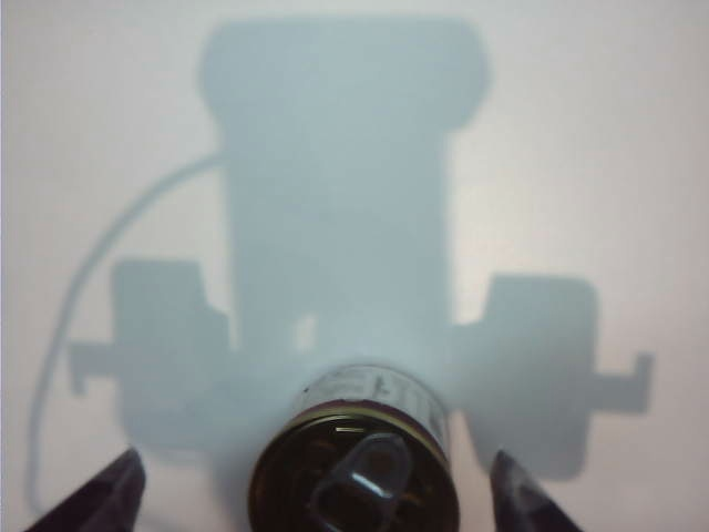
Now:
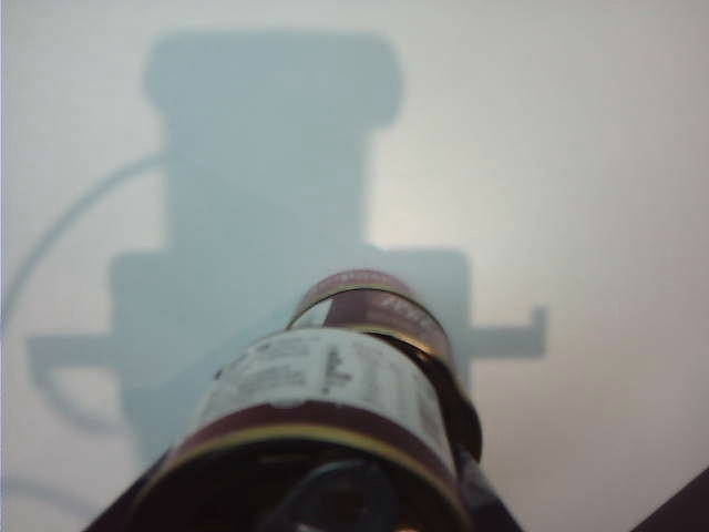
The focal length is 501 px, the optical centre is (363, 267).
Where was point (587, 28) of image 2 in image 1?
out of view
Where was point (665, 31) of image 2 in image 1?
out of view
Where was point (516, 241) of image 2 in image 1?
out of view
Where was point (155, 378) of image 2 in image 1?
out of view
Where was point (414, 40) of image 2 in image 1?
out of view
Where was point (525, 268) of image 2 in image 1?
out of view
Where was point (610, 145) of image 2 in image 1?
out of view
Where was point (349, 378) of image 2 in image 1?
moved
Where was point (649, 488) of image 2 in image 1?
out of view
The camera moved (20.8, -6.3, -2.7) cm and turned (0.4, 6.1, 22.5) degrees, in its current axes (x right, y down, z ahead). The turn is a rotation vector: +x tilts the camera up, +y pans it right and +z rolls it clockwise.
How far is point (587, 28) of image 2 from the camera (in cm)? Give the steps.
Same point in image 1: out of view, so can't triangulate
Depth by eye ≈ 17.2 cm
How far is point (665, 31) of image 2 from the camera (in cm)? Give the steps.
Same point in image 1: out of view, so can't triangulate
Depth by eye ≈ 17.3 cm
